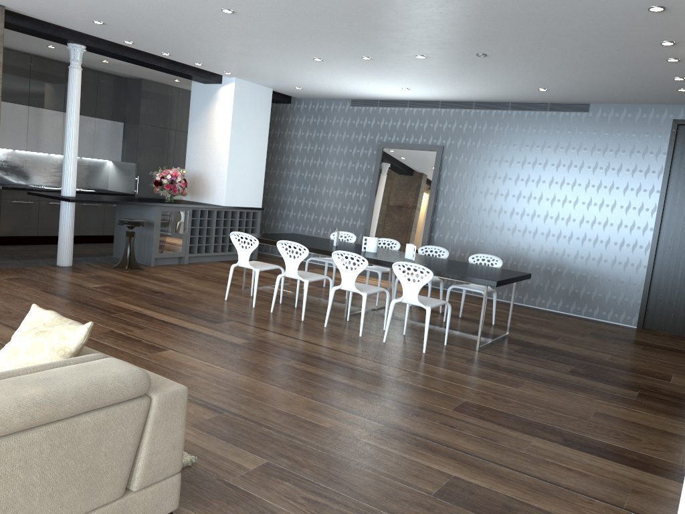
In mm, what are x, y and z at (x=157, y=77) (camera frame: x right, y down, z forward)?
(-3237, -3143, 10382)

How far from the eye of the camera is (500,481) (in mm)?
3180

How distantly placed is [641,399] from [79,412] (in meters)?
4.48

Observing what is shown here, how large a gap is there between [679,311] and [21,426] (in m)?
8.16

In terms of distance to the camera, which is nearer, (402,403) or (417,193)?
(402,403)

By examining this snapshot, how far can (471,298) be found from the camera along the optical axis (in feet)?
29.7

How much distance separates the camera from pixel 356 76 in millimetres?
8250

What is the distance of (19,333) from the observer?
8.64 feet

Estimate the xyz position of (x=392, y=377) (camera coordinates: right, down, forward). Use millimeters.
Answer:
(400, 965, 4766)

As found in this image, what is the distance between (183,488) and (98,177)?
31.3 feet

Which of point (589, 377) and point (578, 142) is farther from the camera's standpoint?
point (578, 142)

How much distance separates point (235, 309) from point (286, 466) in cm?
360

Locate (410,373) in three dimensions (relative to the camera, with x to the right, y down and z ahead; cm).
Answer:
(56, 96, 493)

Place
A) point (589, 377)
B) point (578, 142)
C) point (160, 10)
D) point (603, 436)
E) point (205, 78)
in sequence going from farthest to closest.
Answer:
1. point (205, 78)
2. point (578, 142)
3. point (160, 10)
4. point (589, 377)
5. point (603, 436)

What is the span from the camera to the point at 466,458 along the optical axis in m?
3.42

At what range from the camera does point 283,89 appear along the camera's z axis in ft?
33.3

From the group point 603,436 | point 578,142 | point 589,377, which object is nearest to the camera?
point 603,436

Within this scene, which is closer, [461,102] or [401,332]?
[401,332]

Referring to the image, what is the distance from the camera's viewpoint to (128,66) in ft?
31.4

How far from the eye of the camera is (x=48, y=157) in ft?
33.6

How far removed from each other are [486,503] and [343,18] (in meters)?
4.31

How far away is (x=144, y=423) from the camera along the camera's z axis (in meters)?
2.28

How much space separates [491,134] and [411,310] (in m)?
3.30
